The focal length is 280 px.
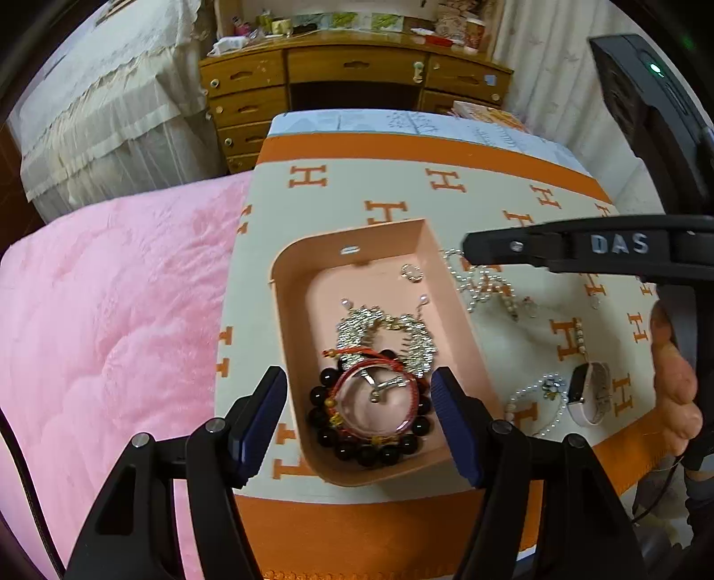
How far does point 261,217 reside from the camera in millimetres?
277

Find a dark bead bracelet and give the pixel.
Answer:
(371, 451)

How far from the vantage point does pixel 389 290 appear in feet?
0.78

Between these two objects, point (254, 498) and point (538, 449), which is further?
point (254, 498)

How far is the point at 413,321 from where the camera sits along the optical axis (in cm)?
21.6

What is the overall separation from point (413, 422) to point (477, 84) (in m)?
1.13

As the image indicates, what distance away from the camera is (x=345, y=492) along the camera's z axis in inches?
6.49

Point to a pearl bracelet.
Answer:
[536,402]

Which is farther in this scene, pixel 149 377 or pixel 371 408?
pixel 149 377

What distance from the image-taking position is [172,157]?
0.85 metres

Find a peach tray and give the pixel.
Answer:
[286, 295]

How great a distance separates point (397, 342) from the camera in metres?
0.21

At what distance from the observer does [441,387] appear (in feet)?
0.33

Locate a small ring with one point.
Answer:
(412, 273)

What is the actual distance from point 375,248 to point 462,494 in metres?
0.22

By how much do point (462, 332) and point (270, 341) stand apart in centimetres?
15.1

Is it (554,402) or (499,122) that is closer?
(554,402)

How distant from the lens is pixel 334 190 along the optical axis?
298 millimetres

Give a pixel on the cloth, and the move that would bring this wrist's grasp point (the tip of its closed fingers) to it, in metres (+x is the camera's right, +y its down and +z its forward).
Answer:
(446, 152), offset (0.137, -0.260, 0.220)

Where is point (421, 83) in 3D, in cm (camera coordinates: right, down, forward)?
(24.2, -80.6, 74.8)

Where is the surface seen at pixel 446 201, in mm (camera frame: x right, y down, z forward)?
(107, -119, 296)

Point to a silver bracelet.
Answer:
[384,330]

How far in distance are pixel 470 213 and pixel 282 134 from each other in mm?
307
